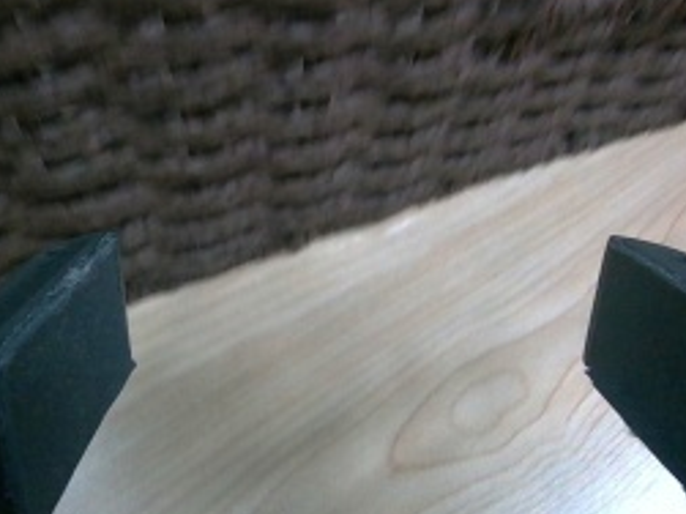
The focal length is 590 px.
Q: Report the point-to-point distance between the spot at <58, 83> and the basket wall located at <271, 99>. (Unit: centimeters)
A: 4.3 centimeters
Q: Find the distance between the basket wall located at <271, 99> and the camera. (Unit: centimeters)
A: 12.6 centimeters
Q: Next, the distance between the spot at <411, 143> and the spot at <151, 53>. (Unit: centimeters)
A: 7.7 centimeters
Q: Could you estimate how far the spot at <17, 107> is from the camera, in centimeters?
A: 10.1 centimeters
